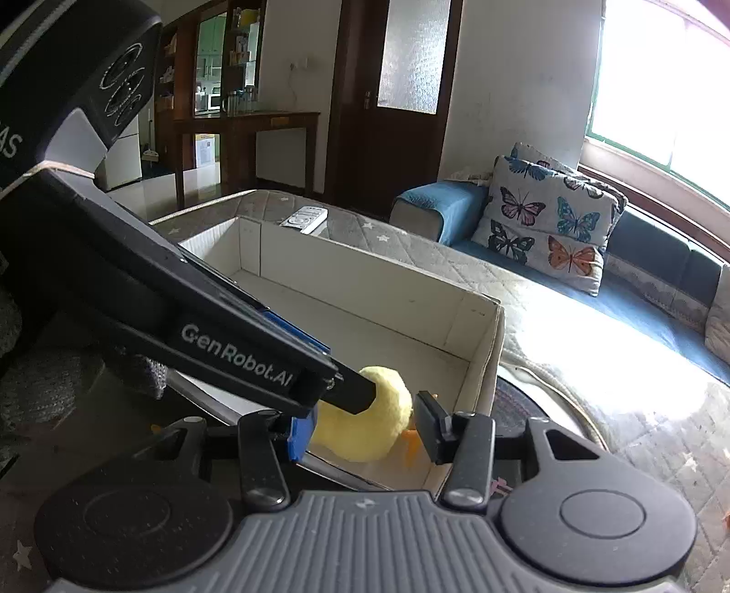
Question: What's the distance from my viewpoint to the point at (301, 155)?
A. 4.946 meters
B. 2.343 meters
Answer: B

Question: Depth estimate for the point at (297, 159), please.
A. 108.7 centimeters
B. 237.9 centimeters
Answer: B

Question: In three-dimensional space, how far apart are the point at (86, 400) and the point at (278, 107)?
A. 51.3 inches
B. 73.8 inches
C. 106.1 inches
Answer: C

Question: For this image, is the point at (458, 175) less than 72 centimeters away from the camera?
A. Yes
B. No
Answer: B

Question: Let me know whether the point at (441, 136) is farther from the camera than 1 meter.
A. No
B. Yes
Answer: B

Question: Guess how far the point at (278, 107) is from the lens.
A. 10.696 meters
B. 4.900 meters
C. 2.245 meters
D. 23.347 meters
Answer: C

